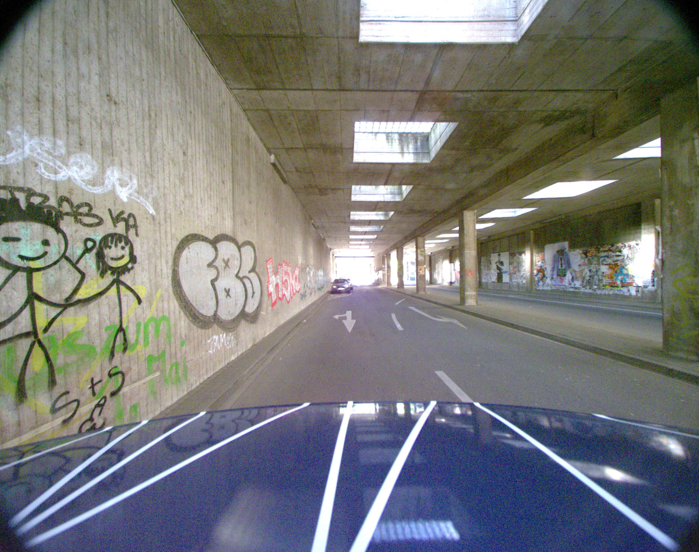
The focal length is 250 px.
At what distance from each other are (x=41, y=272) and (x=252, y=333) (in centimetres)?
386

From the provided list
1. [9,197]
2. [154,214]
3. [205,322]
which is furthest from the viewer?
[205,322]

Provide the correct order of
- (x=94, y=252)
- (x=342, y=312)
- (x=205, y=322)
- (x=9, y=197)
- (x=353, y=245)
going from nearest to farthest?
1. (x=9, y=197)
2. (x=94, y=252)
3. (x=205, y=322)
4. (x=342, y=312)
5. (x=353, y=245)

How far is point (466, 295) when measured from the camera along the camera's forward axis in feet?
34.5

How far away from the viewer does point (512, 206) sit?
11.9 meters

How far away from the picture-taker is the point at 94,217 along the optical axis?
2084mm

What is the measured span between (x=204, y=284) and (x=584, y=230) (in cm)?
1862

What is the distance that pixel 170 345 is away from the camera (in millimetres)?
2928

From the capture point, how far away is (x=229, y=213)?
4.44m

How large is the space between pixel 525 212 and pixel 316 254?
12.8 metres

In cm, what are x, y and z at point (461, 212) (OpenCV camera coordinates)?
(478, -284, 1056)

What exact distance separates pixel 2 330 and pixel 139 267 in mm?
1087

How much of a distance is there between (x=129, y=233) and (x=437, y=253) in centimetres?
3724

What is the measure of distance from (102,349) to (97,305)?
1.27 ft

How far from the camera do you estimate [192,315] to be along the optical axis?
10.9 feet

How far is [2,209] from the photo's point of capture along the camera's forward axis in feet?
5.00

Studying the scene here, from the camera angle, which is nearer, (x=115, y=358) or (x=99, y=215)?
(x=99, y=215)

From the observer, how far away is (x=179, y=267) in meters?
3.12

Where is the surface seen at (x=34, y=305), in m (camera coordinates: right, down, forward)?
(-2.16, 0.18, 1.68)

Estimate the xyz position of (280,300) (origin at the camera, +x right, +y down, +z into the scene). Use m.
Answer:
(-2.20, 0.69, 7.70)

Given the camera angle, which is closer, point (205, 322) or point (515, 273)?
point (205, 322)

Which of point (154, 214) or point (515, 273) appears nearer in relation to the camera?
point (154, 214)

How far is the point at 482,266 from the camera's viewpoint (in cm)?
2457
